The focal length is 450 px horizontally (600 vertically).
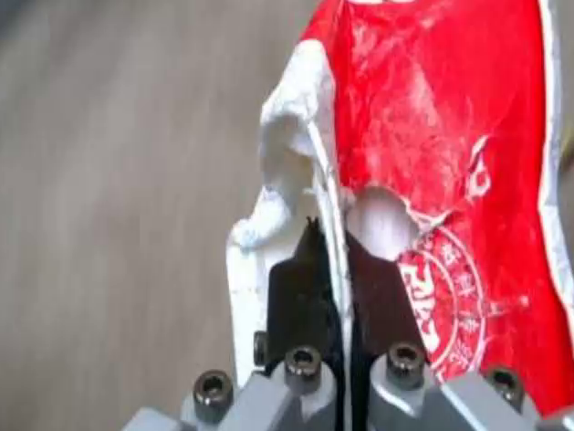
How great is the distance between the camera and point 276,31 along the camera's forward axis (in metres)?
0.74

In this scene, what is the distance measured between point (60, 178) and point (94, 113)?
0.11 meters

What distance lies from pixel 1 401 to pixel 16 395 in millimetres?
17

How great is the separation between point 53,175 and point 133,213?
16.2cm

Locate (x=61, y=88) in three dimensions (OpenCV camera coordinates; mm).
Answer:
(-383, -161, 763)

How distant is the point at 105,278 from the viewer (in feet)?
1.64

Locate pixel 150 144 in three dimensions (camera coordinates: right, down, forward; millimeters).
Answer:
(-191, -73, 627)

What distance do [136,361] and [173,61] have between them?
1.428 feet

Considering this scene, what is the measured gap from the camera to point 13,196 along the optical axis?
0.62m

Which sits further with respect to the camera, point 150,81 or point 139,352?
point 150,81

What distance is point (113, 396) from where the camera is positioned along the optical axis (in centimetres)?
41.2

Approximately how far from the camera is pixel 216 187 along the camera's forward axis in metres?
0.55

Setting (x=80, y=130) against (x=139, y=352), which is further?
(x=80, y=130)

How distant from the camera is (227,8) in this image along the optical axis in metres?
0.81

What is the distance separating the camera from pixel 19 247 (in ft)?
1.82

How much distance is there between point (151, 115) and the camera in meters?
0.67

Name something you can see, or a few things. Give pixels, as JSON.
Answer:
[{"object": "red-and-white snack packet", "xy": [447, 134]}]
